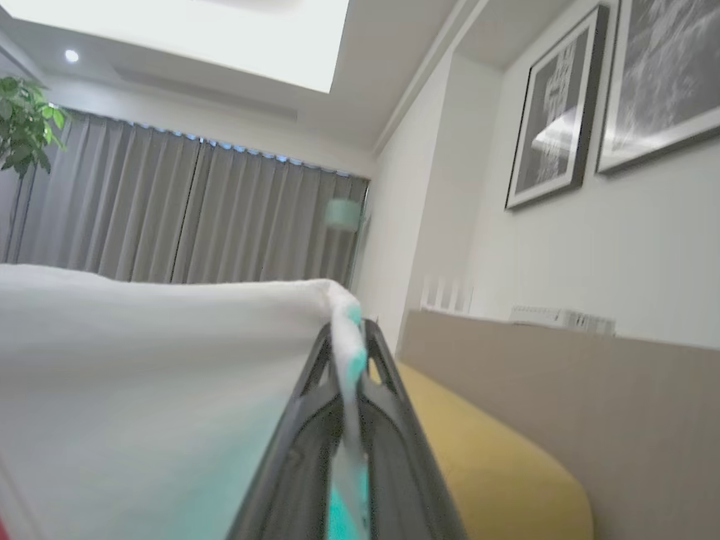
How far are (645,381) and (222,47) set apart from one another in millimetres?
3095

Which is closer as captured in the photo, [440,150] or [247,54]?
[440,150]

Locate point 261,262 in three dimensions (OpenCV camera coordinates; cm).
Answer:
(-90.2, -6.4, 374.3)

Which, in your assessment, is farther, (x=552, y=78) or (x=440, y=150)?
(x=440, y=150)

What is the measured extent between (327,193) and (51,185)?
7.825 ft

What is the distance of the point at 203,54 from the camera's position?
2838 millimetres

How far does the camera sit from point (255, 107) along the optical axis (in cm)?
351.1

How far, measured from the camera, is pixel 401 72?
257.8 cm

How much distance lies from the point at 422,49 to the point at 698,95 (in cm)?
171.0

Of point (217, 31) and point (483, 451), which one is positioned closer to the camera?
point (483, 451)

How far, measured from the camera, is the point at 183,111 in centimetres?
361.6

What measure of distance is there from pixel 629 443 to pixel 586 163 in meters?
0.90

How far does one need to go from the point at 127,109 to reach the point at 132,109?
0.04m

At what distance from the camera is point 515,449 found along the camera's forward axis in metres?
0.65

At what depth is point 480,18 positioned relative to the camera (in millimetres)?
1732

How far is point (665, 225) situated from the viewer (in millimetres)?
929

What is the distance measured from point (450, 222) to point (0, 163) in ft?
10.51

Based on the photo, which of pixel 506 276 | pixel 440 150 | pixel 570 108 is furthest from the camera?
pixel 440 150

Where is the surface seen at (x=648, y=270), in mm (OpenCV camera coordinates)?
(657, 1, 948)

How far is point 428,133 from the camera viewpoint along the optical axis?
213.8 centimetres

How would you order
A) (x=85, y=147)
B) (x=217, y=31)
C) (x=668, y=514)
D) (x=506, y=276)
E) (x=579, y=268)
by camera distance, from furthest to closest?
(x=85, y=147)
(x=217, y=31)
(x=506, y=276)
(x=579, y=268)
(x=668, y=514)

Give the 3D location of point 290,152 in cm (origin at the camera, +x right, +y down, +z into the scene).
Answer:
(-62.4, -105.0, 374.1)

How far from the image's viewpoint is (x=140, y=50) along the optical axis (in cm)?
297.0
